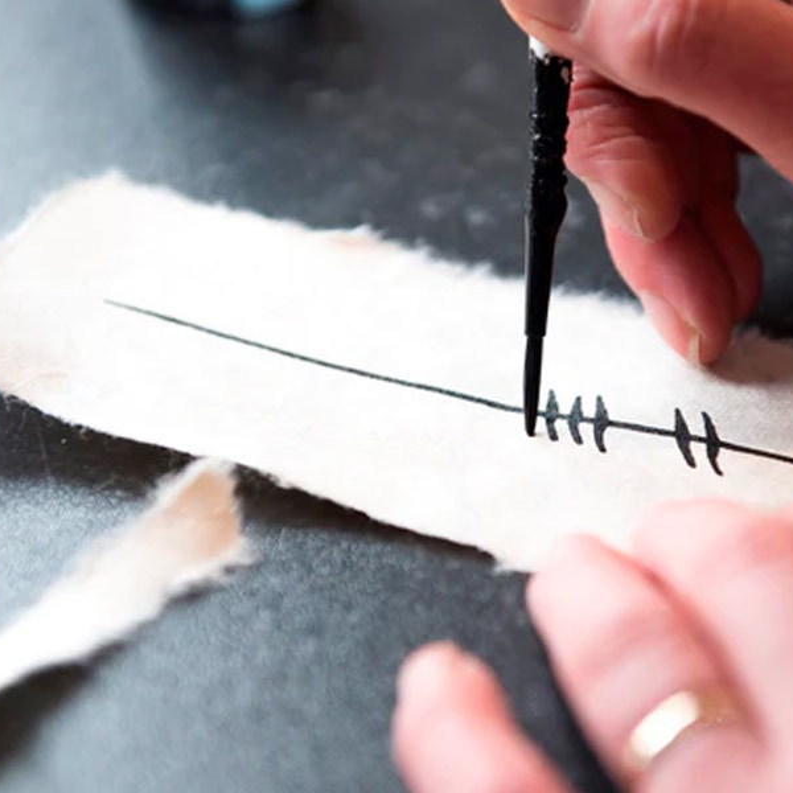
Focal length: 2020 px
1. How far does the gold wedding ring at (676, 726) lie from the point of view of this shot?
27.9 cm.
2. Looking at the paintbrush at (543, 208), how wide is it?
0.6 cm.
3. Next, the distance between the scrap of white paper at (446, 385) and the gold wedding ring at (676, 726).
10.2 cm.
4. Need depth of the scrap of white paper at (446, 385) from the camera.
36.1 cm.
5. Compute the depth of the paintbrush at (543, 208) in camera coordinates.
35.1 cm.
